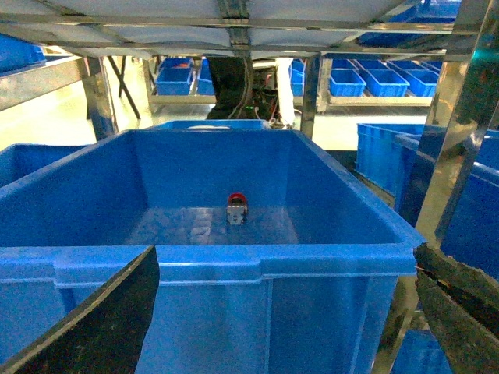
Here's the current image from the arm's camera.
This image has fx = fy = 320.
With 3.6cm more along my pointing direction, would I still be short of the deep blue container at (283, 292)?
Options: Yes | No
Yes
Using the camera on my hand, how far up or down is the deep blue container at (283, 292) from where I point?
Options: up: 9.4cm | down: 9.4cm
down: 9.4cm
